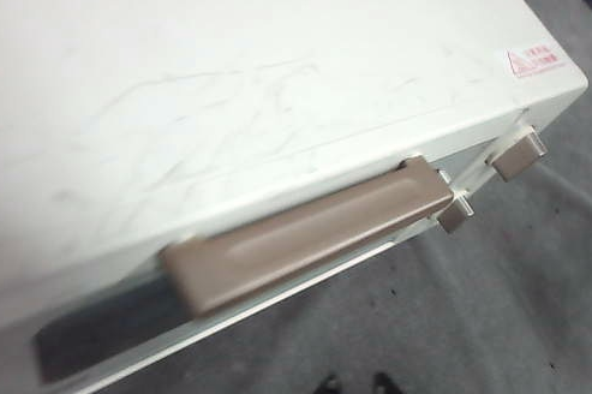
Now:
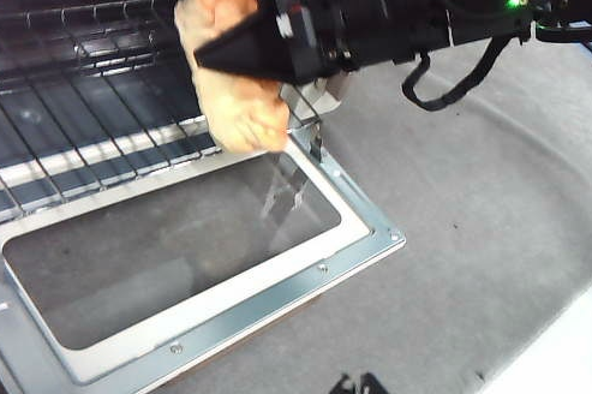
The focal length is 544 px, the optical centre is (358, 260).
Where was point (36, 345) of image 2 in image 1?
out of view
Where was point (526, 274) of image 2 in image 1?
out of view
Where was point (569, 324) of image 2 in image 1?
out of view
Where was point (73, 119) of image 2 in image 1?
hidden
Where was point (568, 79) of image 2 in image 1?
out of view
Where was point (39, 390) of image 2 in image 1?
out of view
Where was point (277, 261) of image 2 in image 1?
out of view
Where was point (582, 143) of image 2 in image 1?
out of view
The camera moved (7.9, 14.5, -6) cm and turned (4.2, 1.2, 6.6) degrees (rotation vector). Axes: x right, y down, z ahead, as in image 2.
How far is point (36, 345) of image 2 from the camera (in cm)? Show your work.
Match in image 1: out of view, so can't triangulate
Depth ≈ 30.0 cm
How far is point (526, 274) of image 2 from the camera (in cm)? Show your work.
Match in image 1: out of view, so can't triangulate
Depth ≈ 55.1 cm
